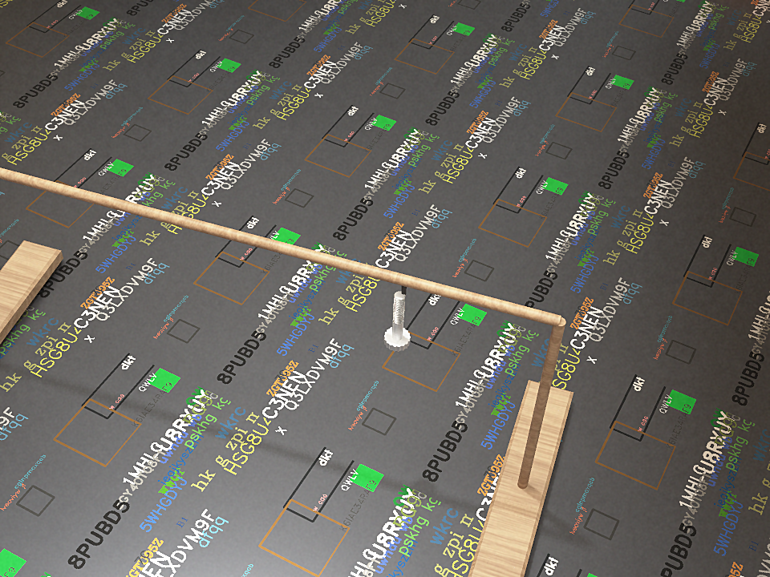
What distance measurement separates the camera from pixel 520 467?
2.203 feet

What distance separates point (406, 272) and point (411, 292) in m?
0.02

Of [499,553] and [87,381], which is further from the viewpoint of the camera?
[87,381]

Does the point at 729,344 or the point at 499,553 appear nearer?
the point at 499,553

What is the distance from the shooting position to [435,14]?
3.311 feet

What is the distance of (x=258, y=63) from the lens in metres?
0.95

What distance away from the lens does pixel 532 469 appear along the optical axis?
2.202 ft

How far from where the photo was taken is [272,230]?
2.682ft

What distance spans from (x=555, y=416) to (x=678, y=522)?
0.10 metres

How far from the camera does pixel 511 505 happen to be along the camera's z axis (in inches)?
25.74

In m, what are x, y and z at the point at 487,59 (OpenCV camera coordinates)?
(0.090, -0.201, 0.965)

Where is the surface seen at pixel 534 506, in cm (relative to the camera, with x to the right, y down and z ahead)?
(8.9, 13.0, 65.4)

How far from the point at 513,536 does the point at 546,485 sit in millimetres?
42

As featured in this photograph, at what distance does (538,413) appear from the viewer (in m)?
0.60

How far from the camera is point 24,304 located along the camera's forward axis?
0.75 metres

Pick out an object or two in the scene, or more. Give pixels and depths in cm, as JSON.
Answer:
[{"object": "bolt", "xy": [397, 332], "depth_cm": 59.0}]

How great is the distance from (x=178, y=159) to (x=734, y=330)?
0.44 m
